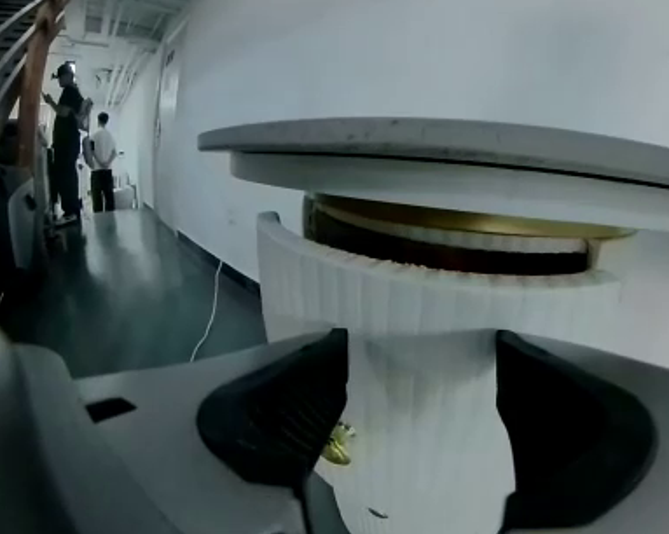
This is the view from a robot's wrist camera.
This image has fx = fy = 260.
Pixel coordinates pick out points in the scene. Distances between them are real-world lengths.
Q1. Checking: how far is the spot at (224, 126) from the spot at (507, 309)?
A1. 175.2 cm

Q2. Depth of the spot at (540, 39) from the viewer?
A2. 33.0 cm

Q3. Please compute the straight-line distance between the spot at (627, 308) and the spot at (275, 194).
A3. 131.6 cm

